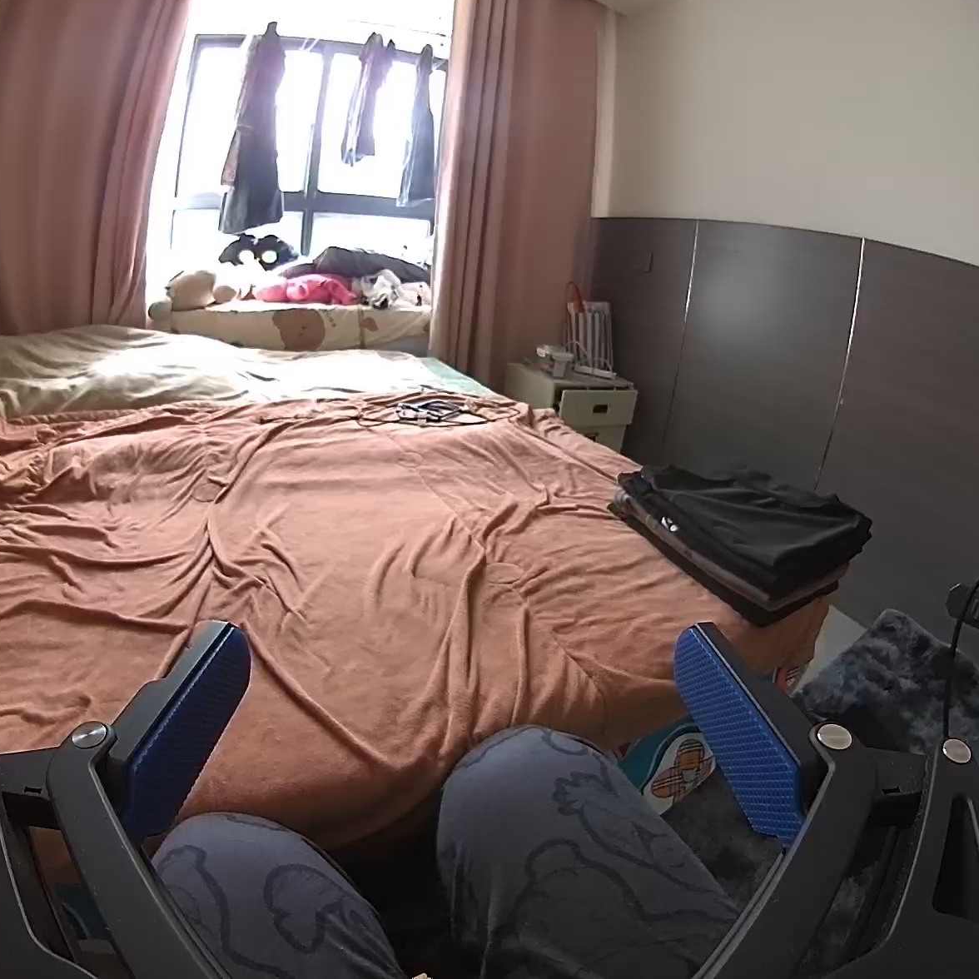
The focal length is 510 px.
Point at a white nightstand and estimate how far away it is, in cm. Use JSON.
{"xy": [594, 405], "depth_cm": 191.5}
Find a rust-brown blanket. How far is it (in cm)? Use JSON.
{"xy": [428, 589], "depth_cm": 57.5}
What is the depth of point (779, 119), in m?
1.180
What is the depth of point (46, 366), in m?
1.027
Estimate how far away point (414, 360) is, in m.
1.767
